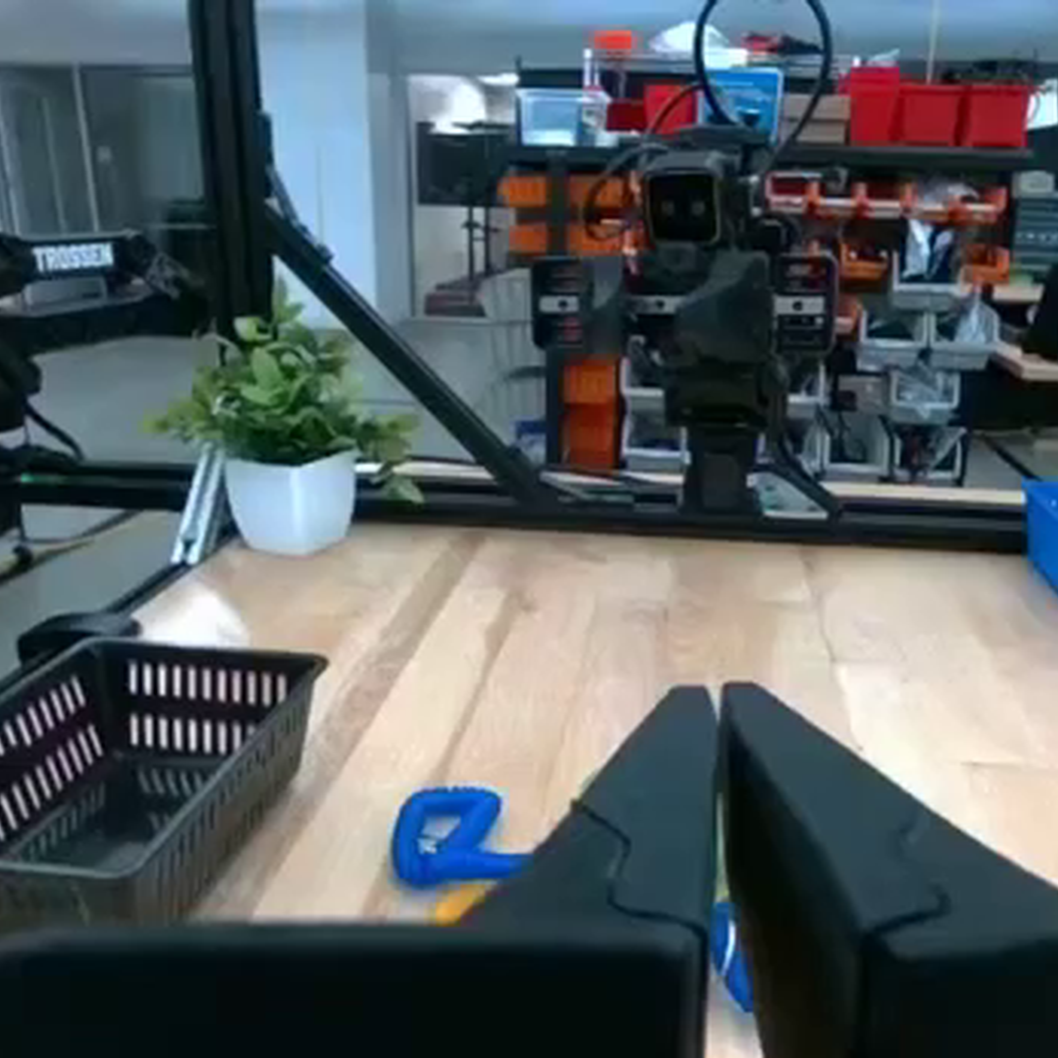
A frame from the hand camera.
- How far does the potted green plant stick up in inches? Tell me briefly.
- It stands 5.7 in high.
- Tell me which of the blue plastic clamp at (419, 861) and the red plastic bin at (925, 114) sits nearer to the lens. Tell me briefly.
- The blue plastic clamp, by the look of it.
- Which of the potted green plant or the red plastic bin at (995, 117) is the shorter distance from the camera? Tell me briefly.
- Pretty sure it's the potted green plant.
